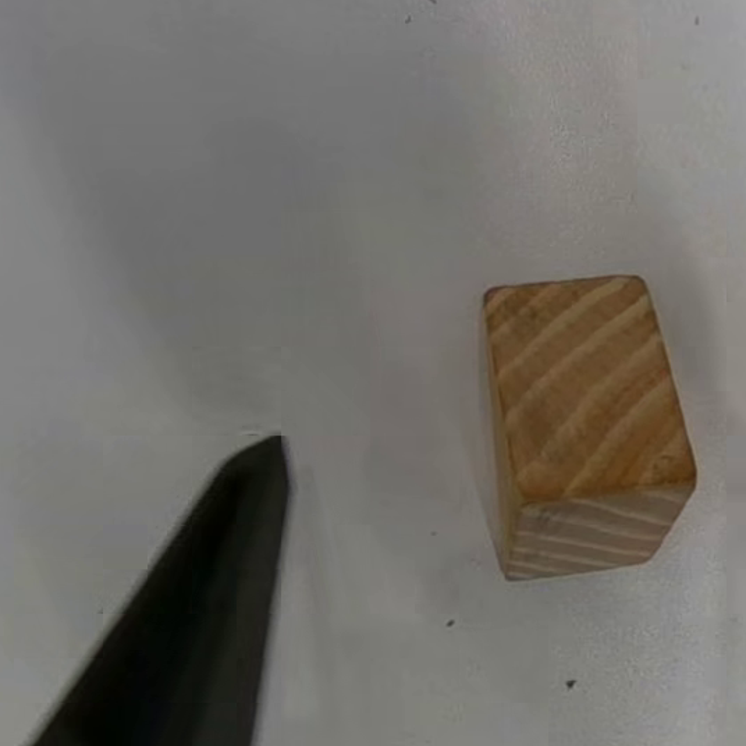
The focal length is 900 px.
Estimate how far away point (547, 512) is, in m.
0.127
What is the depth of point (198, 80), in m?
0.122
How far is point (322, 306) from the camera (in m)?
0.135
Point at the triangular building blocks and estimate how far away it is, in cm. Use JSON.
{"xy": [586, 430], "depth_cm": 12.7}
